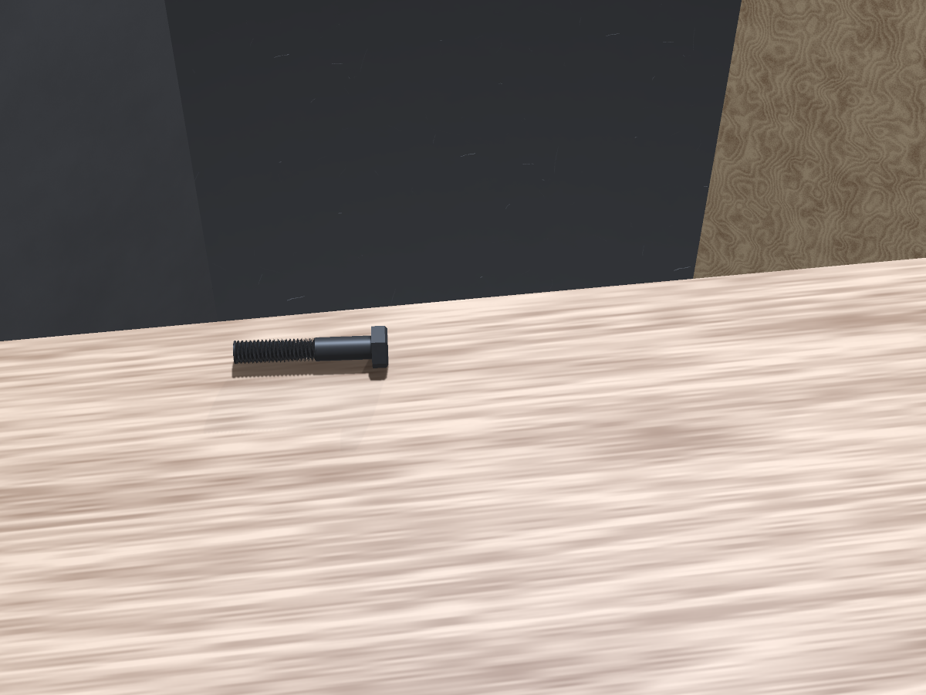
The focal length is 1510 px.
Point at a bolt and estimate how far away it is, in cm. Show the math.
Position in the image: (317, 349)
Edge pixels: (233, 347), (387, 347)
Apparent size = 387 - 233 = 154 px
Physical size ≈ 3.1 cm
Depth = focal length · physical size / apparent size = 1510 · 3.1 / 154 = 30.4 cm
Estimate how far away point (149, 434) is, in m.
0.30
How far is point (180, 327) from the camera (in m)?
0.32
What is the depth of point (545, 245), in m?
2.23
